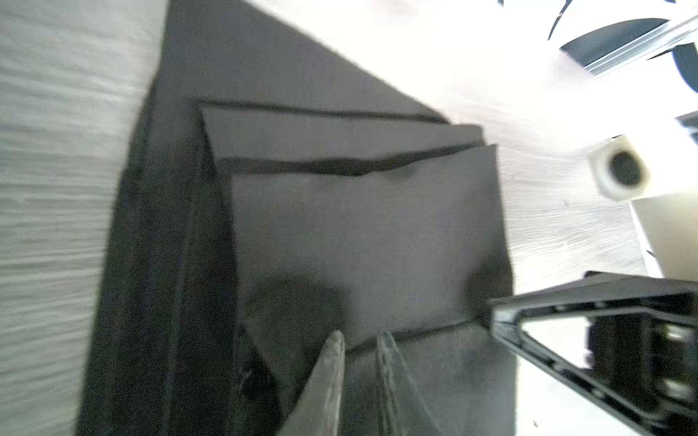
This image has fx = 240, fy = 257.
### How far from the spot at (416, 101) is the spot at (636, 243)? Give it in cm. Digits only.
55.1

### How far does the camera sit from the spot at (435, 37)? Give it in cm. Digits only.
23.5

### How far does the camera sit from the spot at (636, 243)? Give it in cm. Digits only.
45.0

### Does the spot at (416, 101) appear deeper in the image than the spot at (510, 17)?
Nope

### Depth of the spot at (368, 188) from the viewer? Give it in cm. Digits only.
12.7

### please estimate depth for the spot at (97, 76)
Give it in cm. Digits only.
10.1

